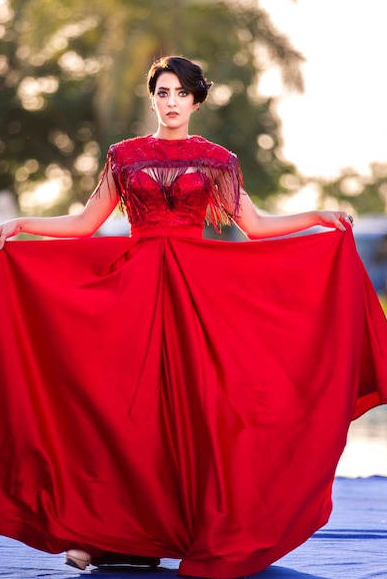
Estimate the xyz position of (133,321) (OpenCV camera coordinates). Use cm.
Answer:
(-21, 11, 468)

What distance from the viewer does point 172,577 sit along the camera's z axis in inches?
175

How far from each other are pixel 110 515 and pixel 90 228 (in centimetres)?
107

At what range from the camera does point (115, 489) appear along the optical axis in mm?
4598

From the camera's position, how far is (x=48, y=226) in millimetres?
4923

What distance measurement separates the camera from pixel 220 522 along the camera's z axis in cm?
447

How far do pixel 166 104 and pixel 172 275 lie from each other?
62 centimetres

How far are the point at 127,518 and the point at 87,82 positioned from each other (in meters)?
34.9

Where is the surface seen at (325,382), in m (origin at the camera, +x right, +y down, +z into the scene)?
(0.46, 0.33, 4.69)

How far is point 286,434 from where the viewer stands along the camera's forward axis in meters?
4.62

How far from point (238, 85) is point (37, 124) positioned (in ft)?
26.7

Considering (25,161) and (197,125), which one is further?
(25,161)

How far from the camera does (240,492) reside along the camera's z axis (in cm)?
451

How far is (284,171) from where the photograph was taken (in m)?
38.6

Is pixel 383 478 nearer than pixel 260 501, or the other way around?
pixel 260 501

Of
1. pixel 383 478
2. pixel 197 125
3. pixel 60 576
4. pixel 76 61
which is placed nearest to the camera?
pixel 60 576

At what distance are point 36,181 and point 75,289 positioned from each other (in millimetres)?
36082

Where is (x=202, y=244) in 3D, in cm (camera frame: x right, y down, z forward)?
(3, -16, 475)

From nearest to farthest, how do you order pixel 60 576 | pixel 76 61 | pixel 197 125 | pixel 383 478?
pixel 60 576 → pixel 383 478 → pixel 197 125 → pixel 76 61

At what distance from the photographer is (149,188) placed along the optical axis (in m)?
4.80

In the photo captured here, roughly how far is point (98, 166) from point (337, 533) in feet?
105

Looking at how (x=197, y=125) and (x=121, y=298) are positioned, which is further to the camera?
(x=197, y=125)

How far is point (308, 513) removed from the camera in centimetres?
455
